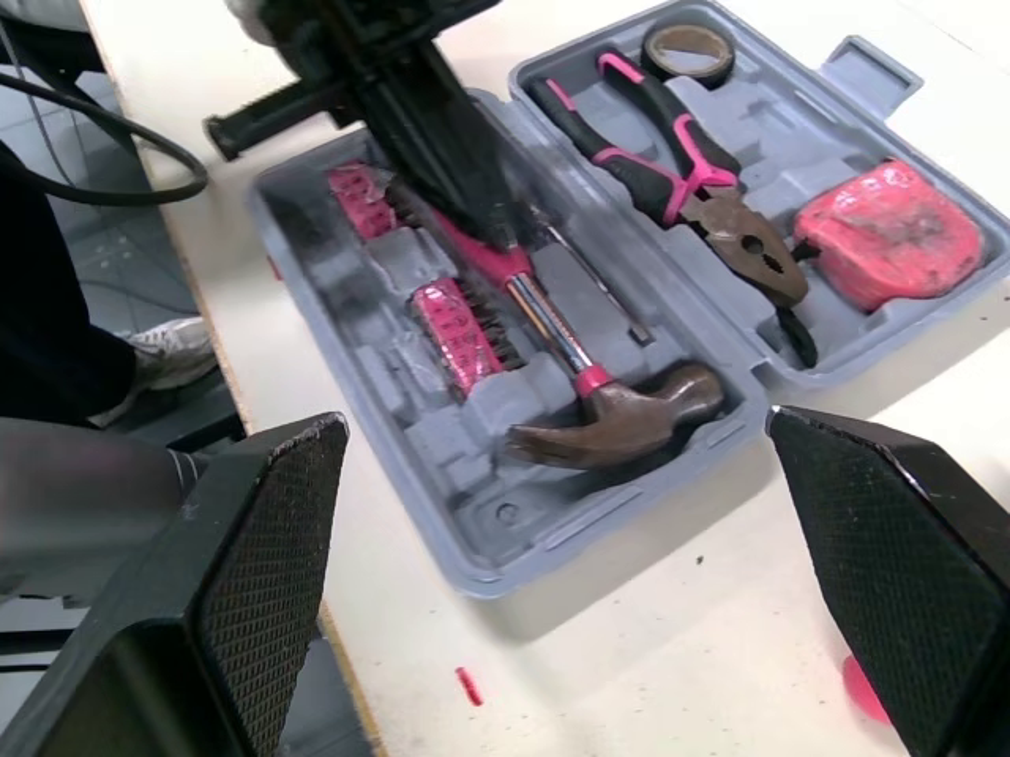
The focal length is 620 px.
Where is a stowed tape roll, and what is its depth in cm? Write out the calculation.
Location: (688, 49)
Edge pixels: (642, 45), (732, 61)
Span in the image = sqrt((732 - 642)^2 + (61 - 45)^2) = 91 px
Real span ≈ 4.3 cm
Depth = focal length * real span / span in the image = 620 * 4.3 / 91 = 29.3 cm
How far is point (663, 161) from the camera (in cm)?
27.0
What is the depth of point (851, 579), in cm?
8.0
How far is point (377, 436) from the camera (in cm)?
20.9
